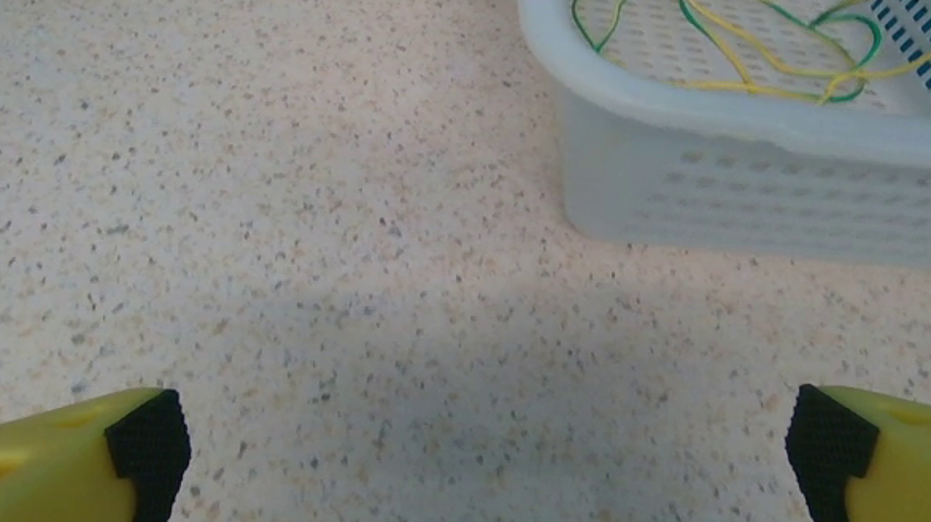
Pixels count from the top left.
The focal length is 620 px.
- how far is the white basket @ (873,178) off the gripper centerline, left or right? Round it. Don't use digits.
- right by eleven centimetres
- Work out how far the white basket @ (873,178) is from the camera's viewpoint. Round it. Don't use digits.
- eighteen centimetres
